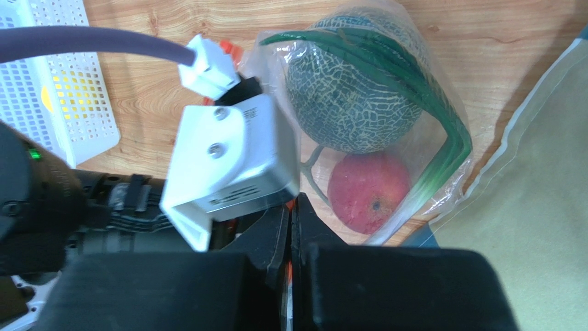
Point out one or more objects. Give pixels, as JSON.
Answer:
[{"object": "netted grey-green ball", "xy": [352, 97]}, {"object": "red fruit", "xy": [369, 190]}, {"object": "zip-top bag", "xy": [442, 196]}]

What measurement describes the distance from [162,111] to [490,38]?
42.2 cm

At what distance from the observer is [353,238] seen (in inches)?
14.22

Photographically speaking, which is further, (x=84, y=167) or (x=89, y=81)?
(x=84, y=167)

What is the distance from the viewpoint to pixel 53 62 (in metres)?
0.410

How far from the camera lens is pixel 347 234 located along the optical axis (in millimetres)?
363

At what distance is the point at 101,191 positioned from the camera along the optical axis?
0.544ft

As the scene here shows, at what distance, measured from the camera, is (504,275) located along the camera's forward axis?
0.702ft

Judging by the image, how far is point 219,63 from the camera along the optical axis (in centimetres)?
13.0

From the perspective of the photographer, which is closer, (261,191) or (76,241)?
(261,191)

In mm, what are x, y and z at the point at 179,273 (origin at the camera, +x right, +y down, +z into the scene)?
(-12, 12, 33)

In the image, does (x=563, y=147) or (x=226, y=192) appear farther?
(x=563, y=147)

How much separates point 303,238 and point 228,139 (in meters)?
0.047

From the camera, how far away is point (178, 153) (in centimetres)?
11.7

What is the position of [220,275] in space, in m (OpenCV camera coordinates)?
(-0.008, 0.012, 0.033)

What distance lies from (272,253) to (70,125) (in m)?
0.477

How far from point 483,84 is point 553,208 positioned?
0.424 feet

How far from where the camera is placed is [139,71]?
0.456 meters
